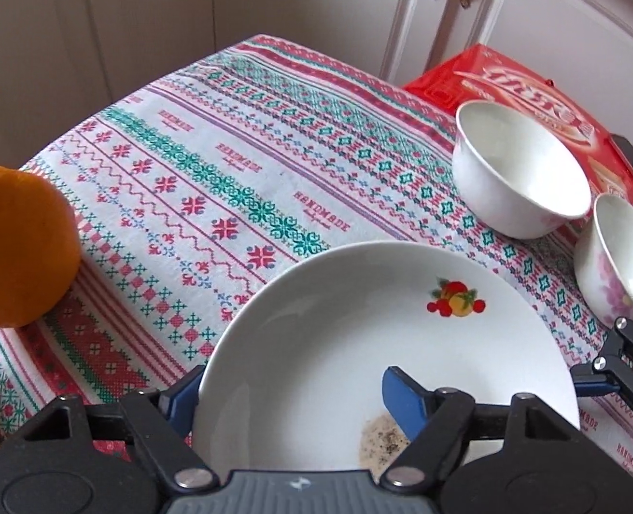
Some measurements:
Judging by eye, the patterned tablecloth near (217, 195) is 8.6 inches from the camera.
The Euclidean distance from the patterned tablecloth near (217, 195) to the surface at (225, 243) measures 1.5 inches.
The distance from the camera to the surface at (225, 243) is 7.8 inches.
The distance of the surface at (430, 271) from the surface at (345, 87) is about 8.3 inches.
